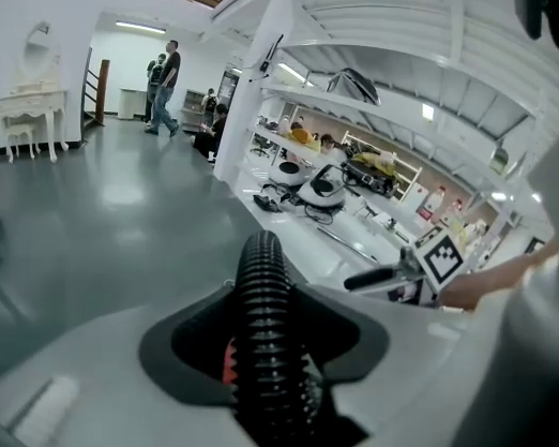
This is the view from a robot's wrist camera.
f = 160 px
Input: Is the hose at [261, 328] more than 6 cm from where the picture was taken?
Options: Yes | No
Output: Yes
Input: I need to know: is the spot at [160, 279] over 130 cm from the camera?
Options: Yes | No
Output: No
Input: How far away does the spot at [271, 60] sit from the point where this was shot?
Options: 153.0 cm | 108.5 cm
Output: 108.5 cm
